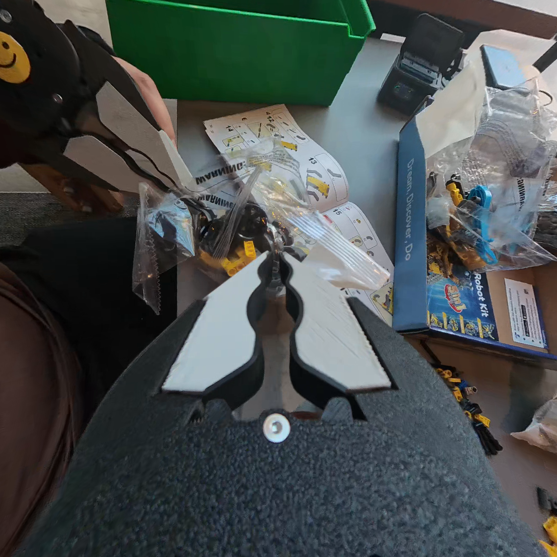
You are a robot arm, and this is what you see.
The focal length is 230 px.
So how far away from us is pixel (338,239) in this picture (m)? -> 0.162 m
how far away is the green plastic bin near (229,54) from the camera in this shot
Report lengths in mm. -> 273 mm
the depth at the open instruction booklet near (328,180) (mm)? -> 295 mm
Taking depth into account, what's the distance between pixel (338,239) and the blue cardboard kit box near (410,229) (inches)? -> 6.9 in
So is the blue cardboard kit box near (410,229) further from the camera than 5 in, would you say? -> yep
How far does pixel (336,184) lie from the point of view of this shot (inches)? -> 11.8 in
